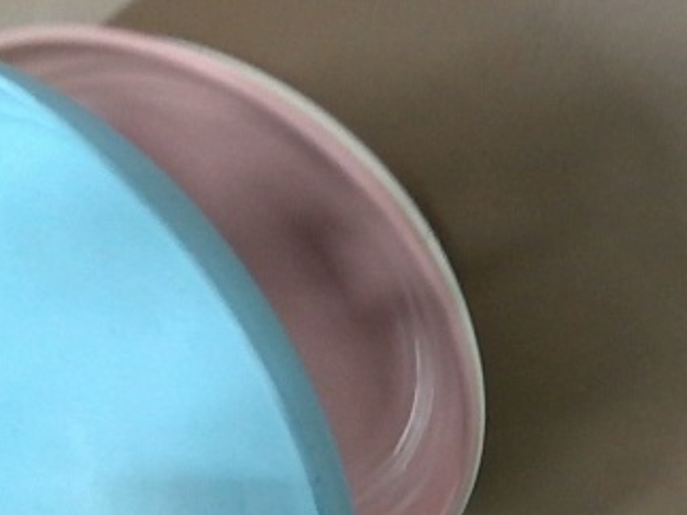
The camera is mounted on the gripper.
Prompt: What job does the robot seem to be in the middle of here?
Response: It may be stacking or unstacking dishes, since a blue round item overlaps a pink dish, but the photo doesn't make it certain.

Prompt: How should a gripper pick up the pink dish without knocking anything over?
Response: Move the blue item overlapping it out of the way first, then grip the dish gently by its exposed rim.

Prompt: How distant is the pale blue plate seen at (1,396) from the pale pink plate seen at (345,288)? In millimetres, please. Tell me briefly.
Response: Approximately 88 millimetres.

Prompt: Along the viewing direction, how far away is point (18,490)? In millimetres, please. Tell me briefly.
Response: Roughly 208 millimetres from the viewpoint.

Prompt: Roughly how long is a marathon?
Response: About 42 kilometres (26 miles)

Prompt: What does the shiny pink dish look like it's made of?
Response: Glazed ceramic, or possibly plastic

